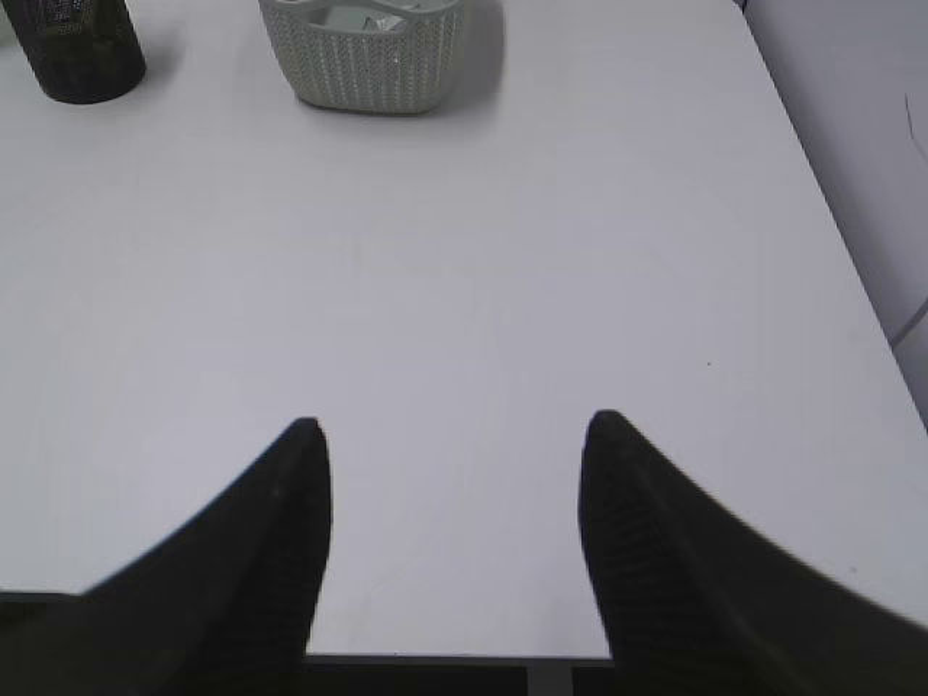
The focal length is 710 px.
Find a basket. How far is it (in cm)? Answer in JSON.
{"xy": [380, 65], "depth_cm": 49.1}
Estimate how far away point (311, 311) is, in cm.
41.2
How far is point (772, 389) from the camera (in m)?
0.389
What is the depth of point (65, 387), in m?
0.374
